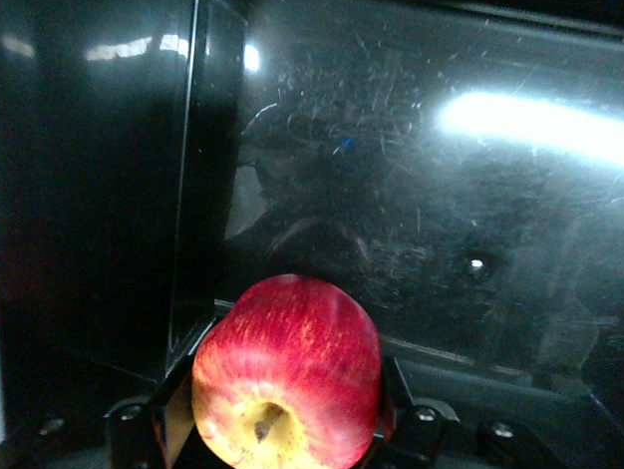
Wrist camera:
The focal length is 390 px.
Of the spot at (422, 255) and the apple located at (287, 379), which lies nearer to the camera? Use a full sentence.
Looking at the spot at (422, 255) and the apple located at (287, 379), the camera sits closer to the apple located at (287, 379).

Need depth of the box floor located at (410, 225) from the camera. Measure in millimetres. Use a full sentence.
The z-distance from the camera to the box floor located at (410, 225) is 182 millimeters.

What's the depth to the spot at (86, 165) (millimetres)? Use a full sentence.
Relative to the camera, the spot at (86, 165) sits at a depth of 126 millimeters.

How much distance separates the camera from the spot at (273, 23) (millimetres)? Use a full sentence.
From the lens, the spot at (273, 23) is about 166 millimeters away.

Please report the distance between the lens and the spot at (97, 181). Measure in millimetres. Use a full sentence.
From where the picture was taken, the spot at (97, 181) is about 133 millimeters away.

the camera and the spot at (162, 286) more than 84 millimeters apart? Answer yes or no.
yes

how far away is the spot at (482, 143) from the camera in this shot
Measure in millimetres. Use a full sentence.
The camera sees the spot at (482, 143) at a depth of 169 millimeters.

